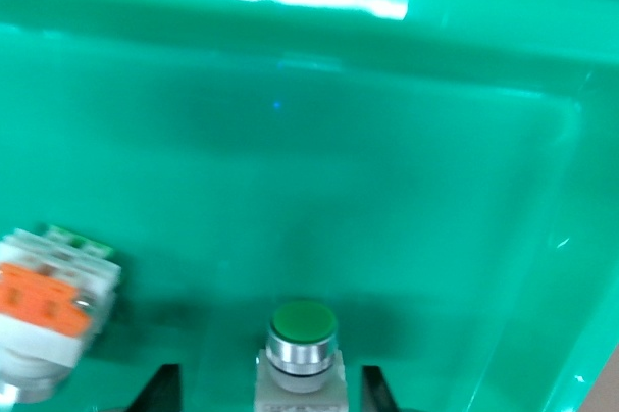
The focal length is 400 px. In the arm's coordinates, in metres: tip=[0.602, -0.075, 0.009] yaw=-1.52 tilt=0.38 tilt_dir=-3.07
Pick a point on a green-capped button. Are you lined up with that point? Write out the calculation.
Green-capped button: pixel (300, 378)
Where the gripper would land: (271, 381)
Error right in the image ≈ 0.013 m
Error up in the image ≈ 0.015 m
Image right, in the arm's axes = (cos(yaw), sin(yaw)) = (cos(-1.52), sin(-1.52)) = (0.051, -0.999)
Image up, in the arm's axes = (-sin(yaw), cos(yaw)) = (0.999, 0.051)
Move = error right · image right + error up · image up = 0.013 · (0.051, -0.999) + 0.015 · (0.999, 0.051) = (0.016, -0.012) m
Goal = tip + move = (0.602, -0.075) + (0.016, -0.012) = (0.618, -0.087) m
Length of the move = √(0.016² + (-0.012)²) = 0.02000 m
Lined up (within 0.02 m)? 0.02000 ≥ 0.02, so no
